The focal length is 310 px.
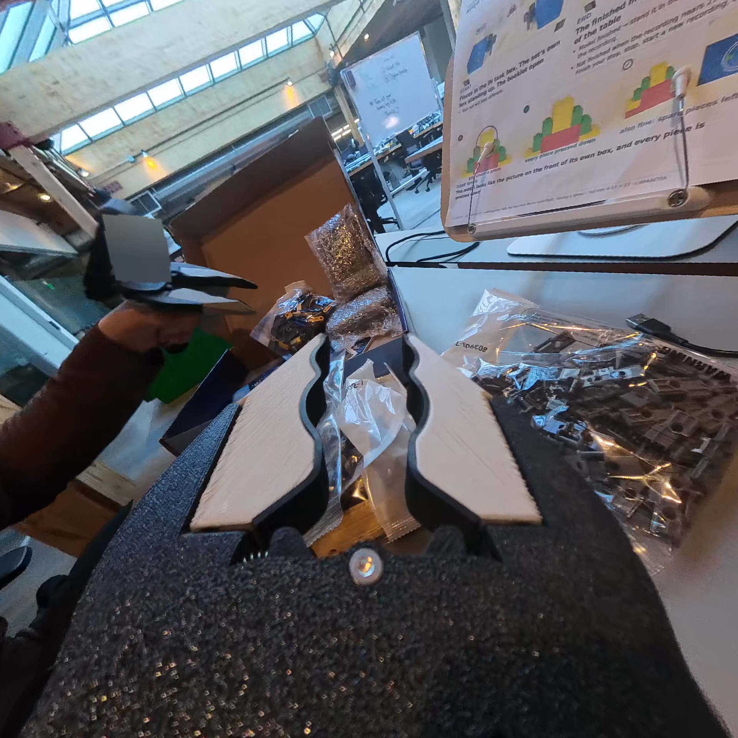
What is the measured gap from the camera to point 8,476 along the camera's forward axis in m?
0.395

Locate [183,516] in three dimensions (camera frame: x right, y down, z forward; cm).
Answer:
(-3.8, 3.0, 6.3)

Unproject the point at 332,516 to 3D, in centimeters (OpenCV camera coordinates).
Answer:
(-2.6, 10.5, 22.0)

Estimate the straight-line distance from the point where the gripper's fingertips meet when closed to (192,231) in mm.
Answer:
578

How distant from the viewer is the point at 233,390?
0.519 metres

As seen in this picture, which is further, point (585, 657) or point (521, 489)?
point (521, 489)

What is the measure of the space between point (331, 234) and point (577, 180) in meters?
0.312

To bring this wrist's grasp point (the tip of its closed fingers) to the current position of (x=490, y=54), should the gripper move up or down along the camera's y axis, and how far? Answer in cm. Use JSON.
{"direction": "up", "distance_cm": 33.5}

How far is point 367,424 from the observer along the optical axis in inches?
8.29

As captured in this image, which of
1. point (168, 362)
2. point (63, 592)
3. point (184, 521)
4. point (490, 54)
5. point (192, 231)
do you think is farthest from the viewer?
point (168, 362)

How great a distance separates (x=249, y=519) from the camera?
0.062 metres

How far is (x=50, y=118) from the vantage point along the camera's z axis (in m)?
3.769

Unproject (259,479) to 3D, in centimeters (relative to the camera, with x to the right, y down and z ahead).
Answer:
(-2.5, 2.5, 7.1)

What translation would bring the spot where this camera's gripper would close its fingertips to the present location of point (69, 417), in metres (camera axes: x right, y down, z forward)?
(-0.399, 0.078, 0.260)

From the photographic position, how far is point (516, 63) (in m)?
0.323

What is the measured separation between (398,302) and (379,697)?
34.6 cm

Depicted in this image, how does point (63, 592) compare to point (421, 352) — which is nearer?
point (421, 352)

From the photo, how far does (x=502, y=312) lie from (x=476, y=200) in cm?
21.2

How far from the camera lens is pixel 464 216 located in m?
0.407

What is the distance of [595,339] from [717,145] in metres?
0.165

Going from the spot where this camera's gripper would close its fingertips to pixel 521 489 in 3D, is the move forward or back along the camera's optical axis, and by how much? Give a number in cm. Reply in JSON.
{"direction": "back", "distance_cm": 8.4}

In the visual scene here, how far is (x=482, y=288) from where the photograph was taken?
16.50 inches

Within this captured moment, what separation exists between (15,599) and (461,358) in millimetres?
2583

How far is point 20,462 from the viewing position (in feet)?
1.306

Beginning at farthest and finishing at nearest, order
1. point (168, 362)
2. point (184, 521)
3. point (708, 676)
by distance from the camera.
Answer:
point (168, 362), point (708, 676), point (184, 521)

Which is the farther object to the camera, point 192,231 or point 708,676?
point 192,231

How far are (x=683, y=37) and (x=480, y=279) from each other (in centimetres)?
25.4
